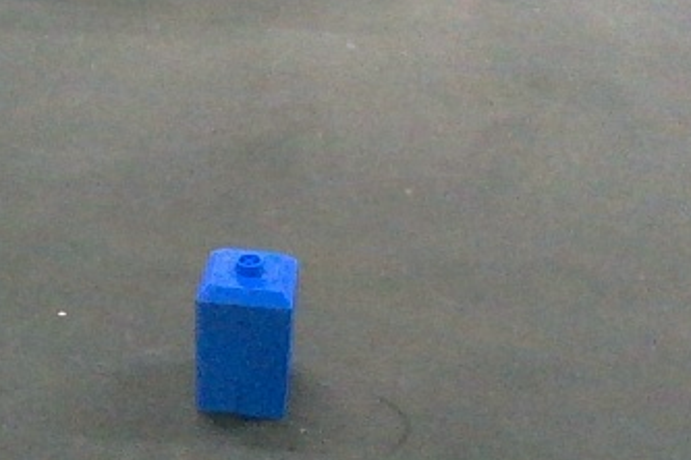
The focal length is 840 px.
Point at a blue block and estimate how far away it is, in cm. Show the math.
Pixel: (247, 334)
Opposite edges: (237, 416), (249, 251)
Span in the image = √((249 - 237)² + (416 - 251)²) = 165 px
True span ≈ 8.3 cm
Depth = focal length · true span / span in the image = 840 · 8.3 / 165 = 42.3 cm
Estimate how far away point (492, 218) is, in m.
0.627
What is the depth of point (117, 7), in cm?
112.9
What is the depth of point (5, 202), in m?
0.618
